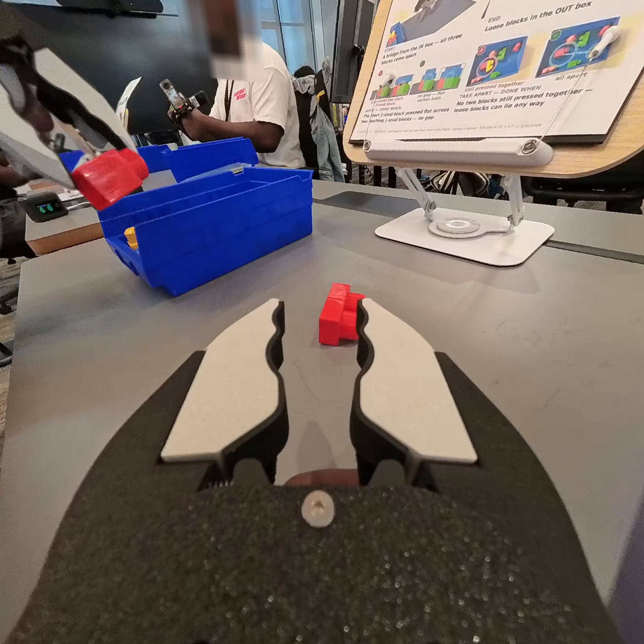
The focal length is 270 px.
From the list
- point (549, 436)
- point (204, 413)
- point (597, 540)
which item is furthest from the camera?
point (549, 436)

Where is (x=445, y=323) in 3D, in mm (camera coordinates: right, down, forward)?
(122, 1, 268)

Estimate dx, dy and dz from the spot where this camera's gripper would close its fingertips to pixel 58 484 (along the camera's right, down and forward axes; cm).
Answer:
(-17.8, 12.0, 4.0)

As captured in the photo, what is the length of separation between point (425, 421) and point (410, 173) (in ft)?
1.423

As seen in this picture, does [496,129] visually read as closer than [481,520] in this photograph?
No

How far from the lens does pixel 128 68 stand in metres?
2.817

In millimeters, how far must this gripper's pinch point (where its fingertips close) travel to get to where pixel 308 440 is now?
103

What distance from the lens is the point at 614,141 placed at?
21.9cm

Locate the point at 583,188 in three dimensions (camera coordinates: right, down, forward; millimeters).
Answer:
(1280, -656, 1323)

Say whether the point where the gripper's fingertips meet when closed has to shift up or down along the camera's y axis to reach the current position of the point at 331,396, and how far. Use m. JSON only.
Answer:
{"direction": "down", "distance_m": 0.069}

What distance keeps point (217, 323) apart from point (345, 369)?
0.166 m

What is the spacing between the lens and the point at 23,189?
1.471 m

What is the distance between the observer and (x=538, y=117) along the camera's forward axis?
24.8 cm

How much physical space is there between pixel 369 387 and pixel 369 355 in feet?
0.051

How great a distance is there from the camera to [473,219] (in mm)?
450

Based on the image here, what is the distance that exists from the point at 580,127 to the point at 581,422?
0.792 ft

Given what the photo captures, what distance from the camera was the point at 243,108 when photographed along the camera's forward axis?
1.130 meters

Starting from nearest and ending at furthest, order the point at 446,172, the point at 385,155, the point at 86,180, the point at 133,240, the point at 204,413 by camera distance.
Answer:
1. the point at 204,413
2. the point at 86,180
3. the point at 385,155
4. the point at 133,240
5. the point at 446,172

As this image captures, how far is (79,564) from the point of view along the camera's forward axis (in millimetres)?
45

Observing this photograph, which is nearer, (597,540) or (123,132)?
(597,540)

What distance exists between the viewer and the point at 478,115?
0.282 meters

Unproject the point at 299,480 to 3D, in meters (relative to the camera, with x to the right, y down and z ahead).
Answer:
(-0.014, 0.099, 0.169)

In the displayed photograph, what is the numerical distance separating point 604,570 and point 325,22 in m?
6.925

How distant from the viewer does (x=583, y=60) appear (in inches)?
9.02

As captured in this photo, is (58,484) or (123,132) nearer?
(58,484)

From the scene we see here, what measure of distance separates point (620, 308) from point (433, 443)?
32.2 cm

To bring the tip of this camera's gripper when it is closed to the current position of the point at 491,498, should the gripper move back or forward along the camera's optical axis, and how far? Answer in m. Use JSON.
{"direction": "back", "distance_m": 0.089}
